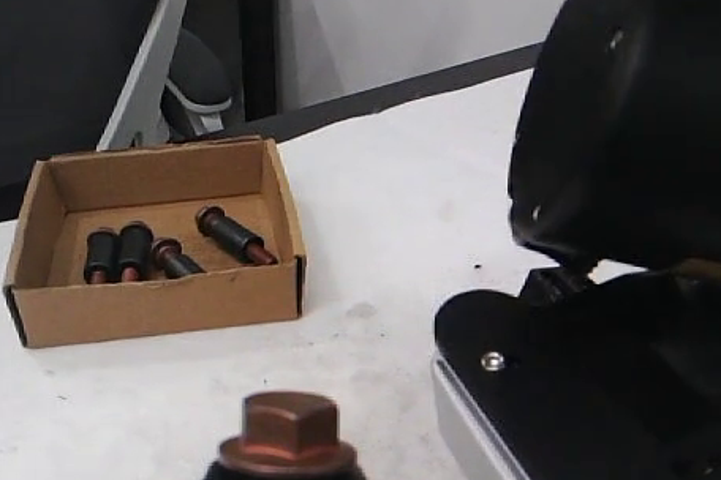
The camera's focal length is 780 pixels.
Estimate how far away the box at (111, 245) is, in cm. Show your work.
Actual span ≈ 15.3 cm
Endpoints: (9, 256), (298, 226)
Apparent span = √((298 - 9)² + (256 - 226)²) = 291 px
Distance = focal length · actual span / apparent span = 780 · 15.3 / 291 = 41.0 cm
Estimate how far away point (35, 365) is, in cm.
40.0
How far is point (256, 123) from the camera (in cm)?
65.0
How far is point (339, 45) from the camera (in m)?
1.356
